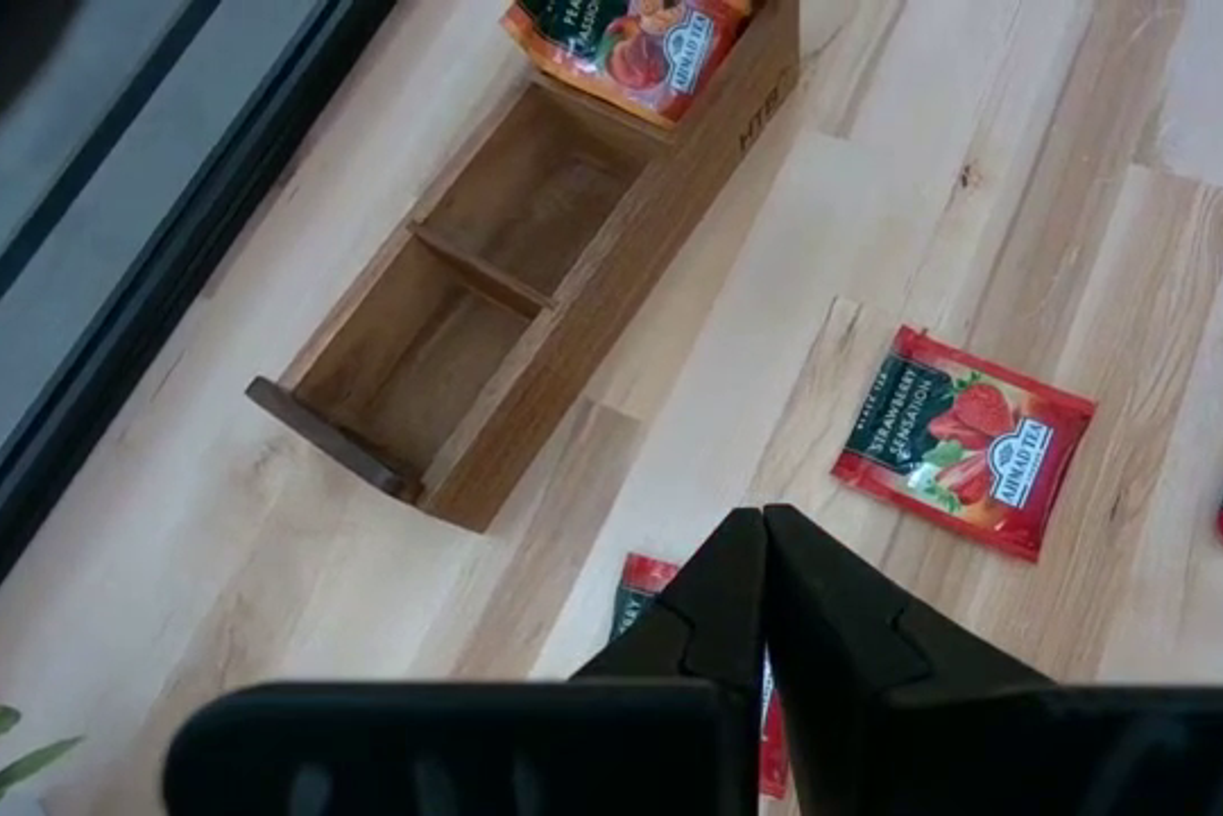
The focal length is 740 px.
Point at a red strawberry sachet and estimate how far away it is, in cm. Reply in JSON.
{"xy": [963, 434], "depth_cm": 26.7}
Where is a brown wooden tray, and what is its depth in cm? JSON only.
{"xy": [435, 377], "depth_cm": 30.2}
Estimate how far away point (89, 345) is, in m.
0.316
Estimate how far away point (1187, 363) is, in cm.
26.7
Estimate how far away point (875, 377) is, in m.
0.281
